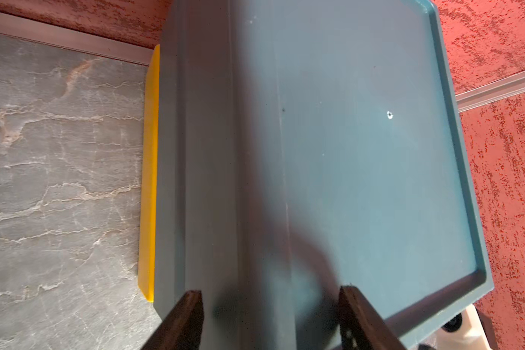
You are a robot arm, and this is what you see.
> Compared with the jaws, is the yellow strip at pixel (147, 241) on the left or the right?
Left.
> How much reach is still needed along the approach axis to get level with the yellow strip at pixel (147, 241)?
3.9 inches.
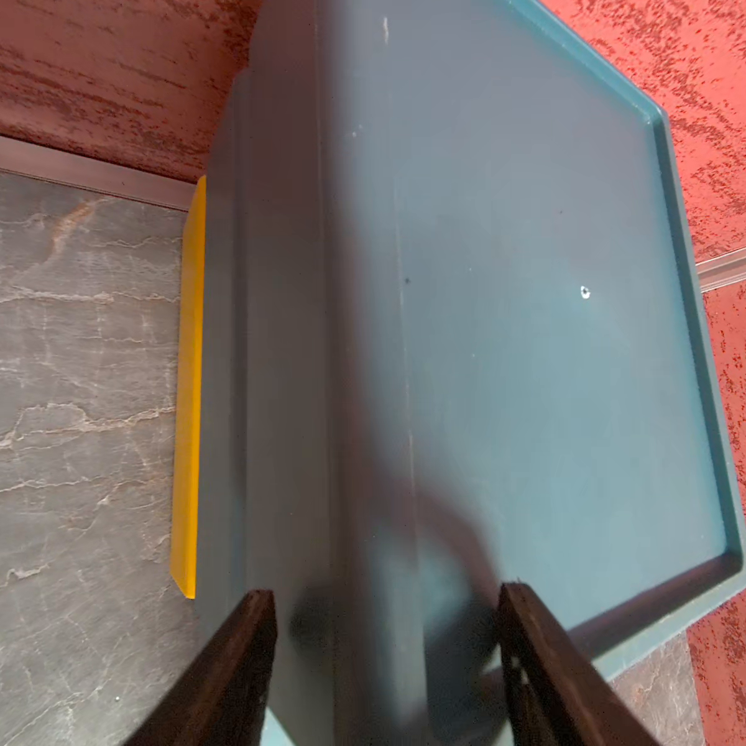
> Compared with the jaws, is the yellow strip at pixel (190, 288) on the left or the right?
Left.
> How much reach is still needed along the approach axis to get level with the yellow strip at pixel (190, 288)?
6.6 inches.
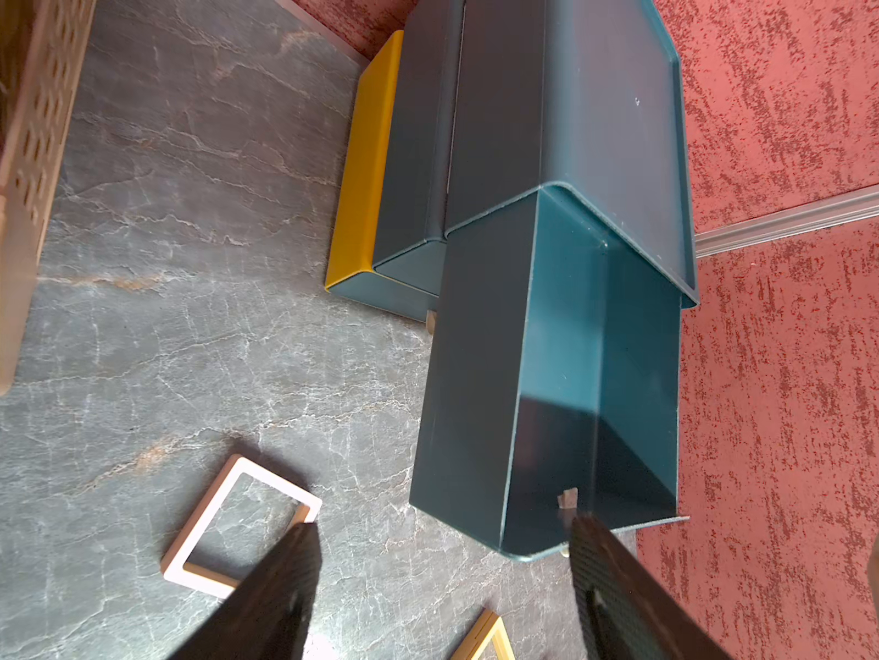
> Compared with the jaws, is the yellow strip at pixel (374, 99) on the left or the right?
Left.
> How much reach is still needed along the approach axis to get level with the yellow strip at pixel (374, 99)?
11.5 inches.
